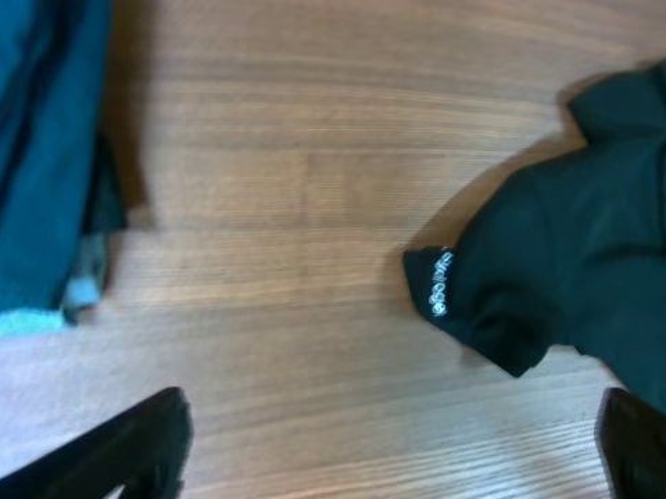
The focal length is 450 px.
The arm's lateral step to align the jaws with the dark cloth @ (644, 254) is 9.1 in right.
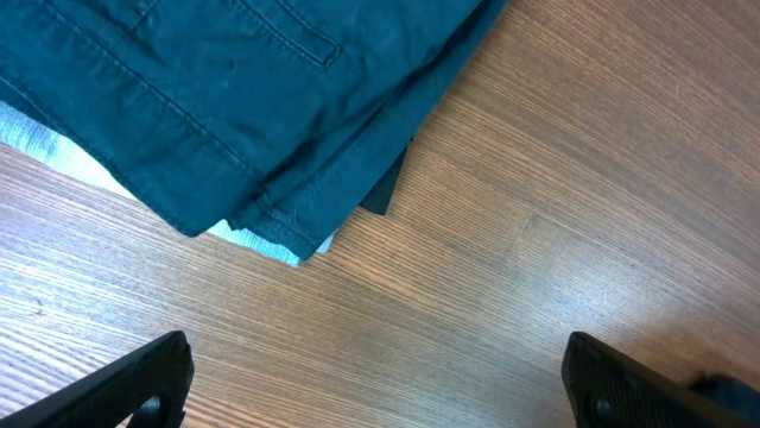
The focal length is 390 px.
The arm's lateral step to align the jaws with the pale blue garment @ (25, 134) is 7.3 in left.
